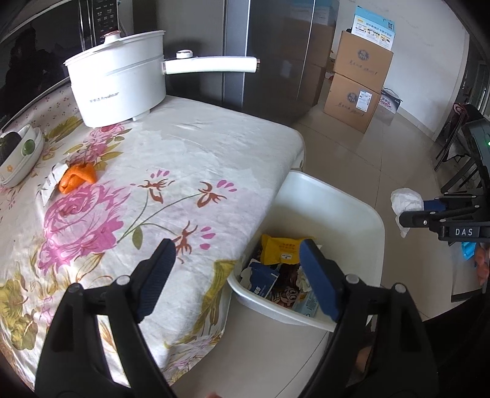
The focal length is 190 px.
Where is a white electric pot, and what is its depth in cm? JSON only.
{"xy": [119, 85], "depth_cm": 25.2}
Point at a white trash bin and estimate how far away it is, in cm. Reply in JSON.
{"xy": [349, 214], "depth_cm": 30.5}
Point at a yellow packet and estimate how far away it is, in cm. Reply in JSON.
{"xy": [283, 249], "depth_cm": 40.1}
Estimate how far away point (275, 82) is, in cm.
52.4
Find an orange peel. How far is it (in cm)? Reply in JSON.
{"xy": [76, 177], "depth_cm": 19.8}
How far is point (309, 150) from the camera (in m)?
0.789
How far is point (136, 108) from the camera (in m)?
0.311
